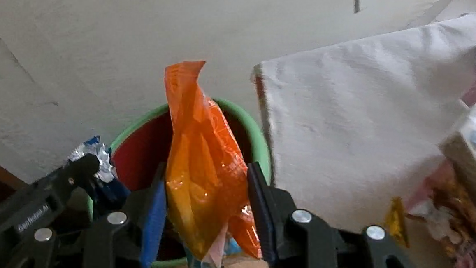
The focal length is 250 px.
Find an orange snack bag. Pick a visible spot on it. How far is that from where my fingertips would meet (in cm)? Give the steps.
Where the fingertips would meet: at (211, 175), depth ≈ 12.9 cm
Orange snack bag: at (207, 171), depth ≈ 11.3 cm
Ahead = object depth - fingertip depth = 11.3 - 12.9 = -1.6 cm
Right of the fingertips ≈ -0.2 cm
Down from the fingertips ≈ -0.6 cm
Straight-line distance = √(ahead² + right² + down²) = √((-1.6)² + (-0.2)² + (-0.6)²) = 1.7 cm
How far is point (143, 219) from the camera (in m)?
0.079
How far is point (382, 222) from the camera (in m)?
0.190
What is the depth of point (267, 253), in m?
0.071
